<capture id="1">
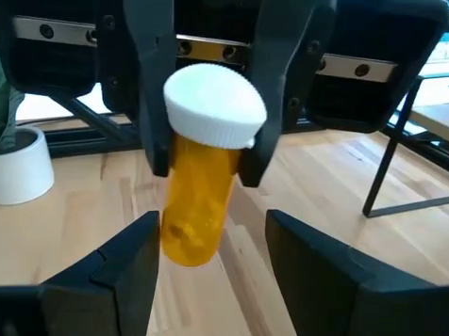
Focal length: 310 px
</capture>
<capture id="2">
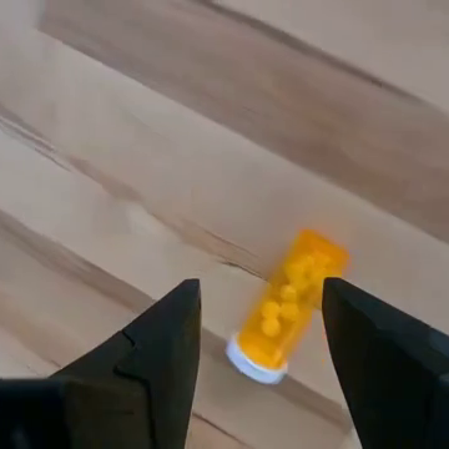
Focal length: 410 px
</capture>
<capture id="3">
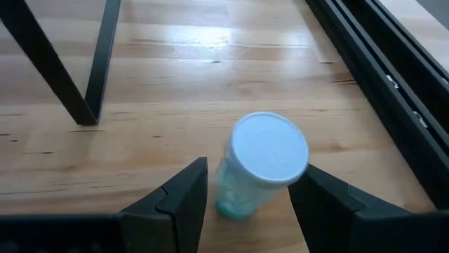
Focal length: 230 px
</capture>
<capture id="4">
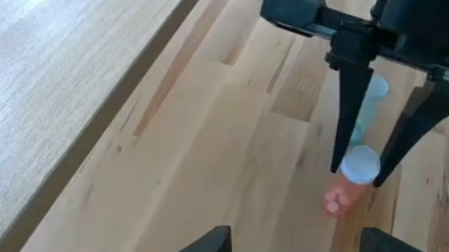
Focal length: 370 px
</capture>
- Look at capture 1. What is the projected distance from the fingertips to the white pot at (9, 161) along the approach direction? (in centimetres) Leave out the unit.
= 26.8
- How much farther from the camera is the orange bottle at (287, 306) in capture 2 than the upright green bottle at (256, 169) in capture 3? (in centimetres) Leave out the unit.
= 10.6
